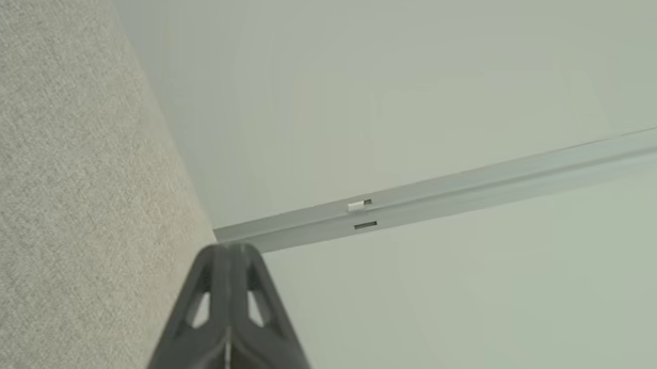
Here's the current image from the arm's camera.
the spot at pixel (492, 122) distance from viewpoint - 75 cm
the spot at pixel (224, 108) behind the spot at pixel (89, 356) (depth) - 51 cm
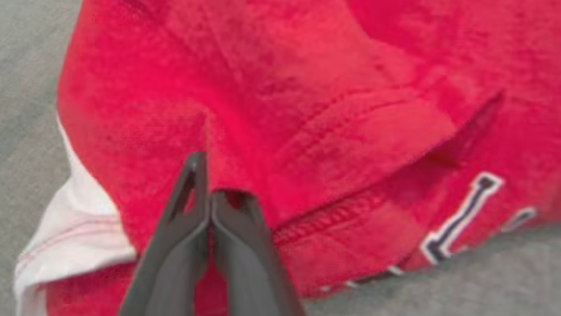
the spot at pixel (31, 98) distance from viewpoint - 17 cm
